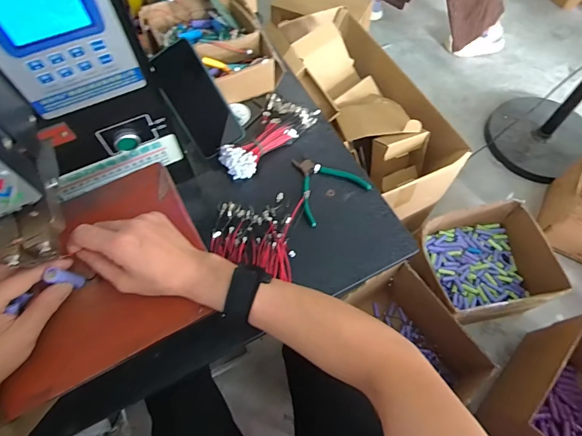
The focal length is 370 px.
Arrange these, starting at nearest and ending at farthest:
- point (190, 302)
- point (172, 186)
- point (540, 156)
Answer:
point (190, 302) < point (172, 186) < point (540, 156)

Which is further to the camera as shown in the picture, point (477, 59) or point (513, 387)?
point (477, 59)

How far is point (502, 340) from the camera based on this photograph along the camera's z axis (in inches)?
48.83

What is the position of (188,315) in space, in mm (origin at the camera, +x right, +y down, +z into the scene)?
(-104, 99, 373)

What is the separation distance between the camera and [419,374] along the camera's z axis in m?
0.311

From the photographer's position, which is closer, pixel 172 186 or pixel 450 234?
pixel 172 186

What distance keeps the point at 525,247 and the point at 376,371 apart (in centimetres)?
111.9

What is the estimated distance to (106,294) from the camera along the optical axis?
37.9 centimetres

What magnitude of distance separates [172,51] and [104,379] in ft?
1.525

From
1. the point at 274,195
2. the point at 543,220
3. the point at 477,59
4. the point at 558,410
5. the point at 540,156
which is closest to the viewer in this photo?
the point at 274,195

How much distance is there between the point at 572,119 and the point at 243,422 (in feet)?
6.005

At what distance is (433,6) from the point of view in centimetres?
226.7

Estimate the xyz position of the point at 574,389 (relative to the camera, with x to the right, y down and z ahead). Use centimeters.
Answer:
(88.6, 53.7, 115.1)

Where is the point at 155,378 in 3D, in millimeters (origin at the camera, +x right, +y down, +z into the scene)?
(-178, 210, 481)

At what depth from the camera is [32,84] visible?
0.346 meters

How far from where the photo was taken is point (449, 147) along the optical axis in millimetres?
1044

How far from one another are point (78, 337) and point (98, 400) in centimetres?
15.2

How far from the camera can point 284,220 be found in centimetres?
54.9

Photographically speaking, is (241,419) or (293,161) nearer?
(293,161)

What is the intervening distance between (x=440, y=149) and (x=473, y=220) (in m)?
0.318

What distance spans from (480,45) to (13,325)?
2214 mm

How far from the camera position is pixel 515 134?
158.9 cm

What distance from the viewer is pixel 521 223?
120.8 centimetres
